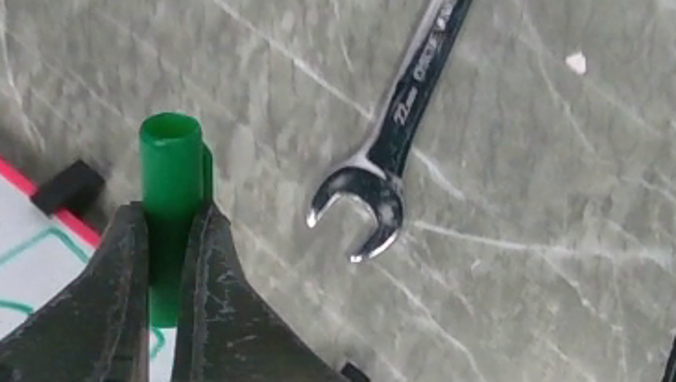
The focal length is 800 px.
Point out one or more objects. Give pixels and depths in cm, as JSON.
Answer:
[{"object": "cap", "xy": [172, 161], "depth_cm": 13.1}, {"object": "wrench", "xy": [440, 41], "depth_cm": 37.6}]

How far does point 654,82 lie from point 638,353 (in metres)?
0.121

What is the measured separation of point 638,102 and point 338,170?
138 mm

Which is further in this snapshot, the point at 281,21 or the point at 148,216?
the point at 281,21

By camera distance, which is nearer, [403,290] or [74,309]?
[74,309]

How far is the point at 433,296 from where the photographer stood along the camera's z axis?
0.376 m

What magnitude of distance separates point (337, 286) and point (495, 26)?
141 millimetres

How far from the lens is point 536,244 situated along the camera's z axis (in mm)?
378

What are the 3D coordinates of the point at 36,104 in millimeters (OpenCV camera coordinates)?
(-150, -43, 377)

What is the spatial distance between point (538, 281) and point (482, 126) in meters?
0.073

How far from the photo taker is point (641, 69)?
382 millimetres

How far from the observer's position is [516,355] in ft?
1.232

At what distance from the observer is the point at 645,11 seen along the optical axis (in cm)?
38.3

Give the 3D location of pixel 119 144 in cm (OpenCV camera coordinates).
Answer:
(-10.6, -2.2, 37.6)

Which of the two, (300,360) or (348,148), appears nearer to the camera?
(300,360)

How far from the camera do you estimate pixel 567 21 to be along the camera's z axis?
38.2cm

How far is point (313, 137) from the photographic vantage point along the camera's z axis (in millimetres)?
378

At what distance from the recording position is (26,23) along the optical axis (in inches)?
14.89
